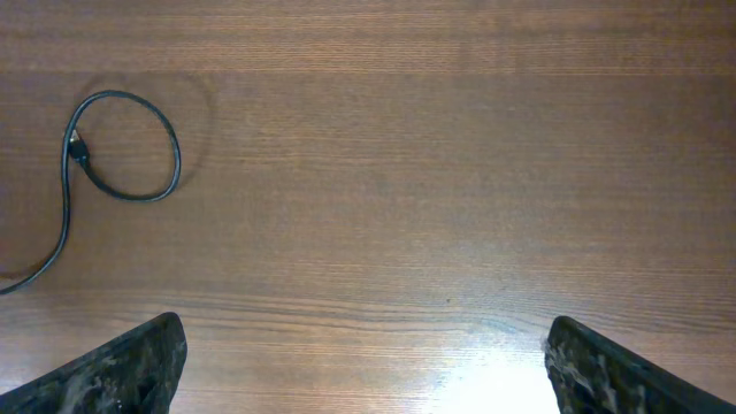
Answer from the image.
What is the distance between the camera and the point at [309, 87]? Answer in a sentence.
Answer: Its depth is about 39.9 cm.
What's the camera's distance to the point at [262, 243]? Tell me briefly.
Answer: Close to 39.8 cm.
what is distance of the point at [534, 64] to the camera
Answer in a sentence.
Answer: The depth is 40.0 cm.
What's the depth to the point at [309, 127]? Answer in a sentence.
Answer: The point at [309, 127] sits about 39.9 cm away.
Is the point at [703, 55] in excess of 60 cm from the lens? Return a boolean.
Answer: False
What is the distance between the camera and the point at [332, 76]? Tell me briefly.
Answer: Close to 39.9 cm.
What's the depth of the point at [443, 200] in this frame? Tell me briefly.
Answer: Approximately 39.9 cm.
